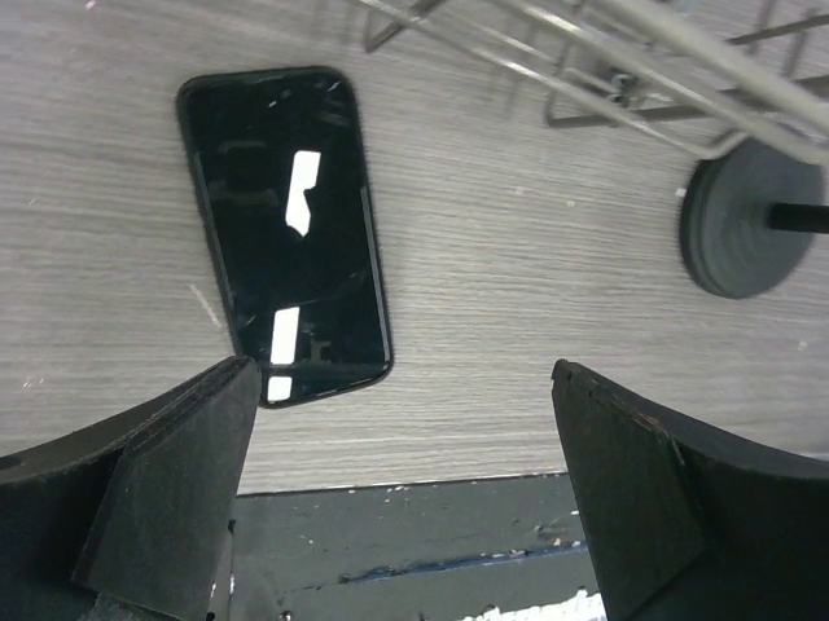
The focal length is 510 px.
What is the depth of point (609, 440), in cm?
11.0
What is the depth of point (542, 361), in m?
0.309
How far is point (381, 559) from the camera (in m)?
0.305
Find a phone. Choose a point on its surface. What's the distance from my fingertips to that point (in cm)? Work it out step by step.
Where the fingertips would meet: at (404, 375), depth: about 14.9 cm
Phone: at (272, 136), depth: about 21.8 cm
Forward = object depth - fingertip depth = 21.8 - 14.9 = 6.9 cm
Right of the fingertips: about -5.8 cm
Down from the fingertips: about -9.4 cm
Straight-line distance = sqrt(forward^2 + right^2 + down^2) = sqrt(6.9^2 + (-5.8)^2 + (-9.4)^2) = 13.0 cm
